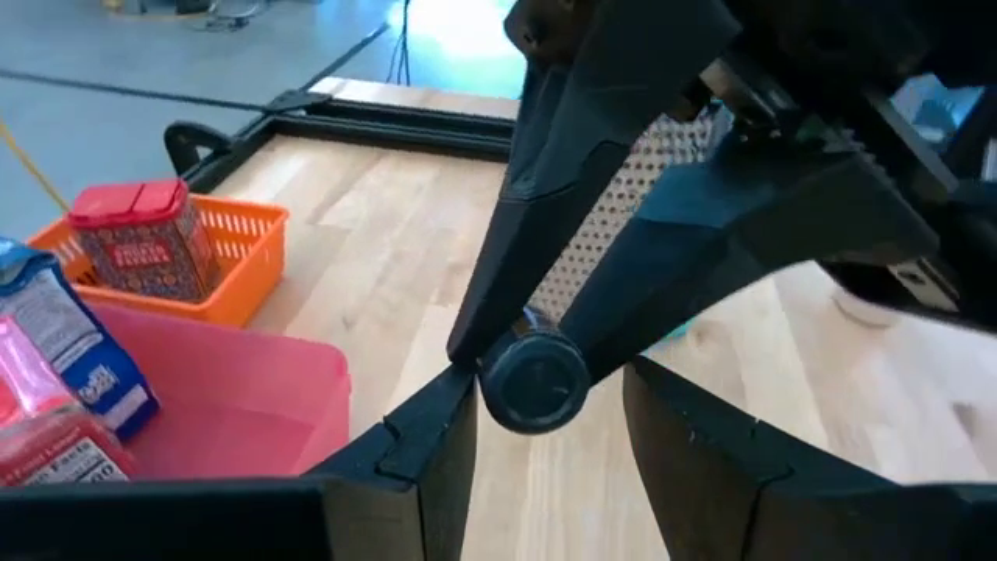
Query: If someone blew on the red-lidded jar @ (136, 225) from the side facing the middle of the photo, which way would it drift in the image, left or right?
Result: Left
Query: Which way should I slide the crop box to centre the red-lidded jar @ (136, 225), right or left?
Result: Left
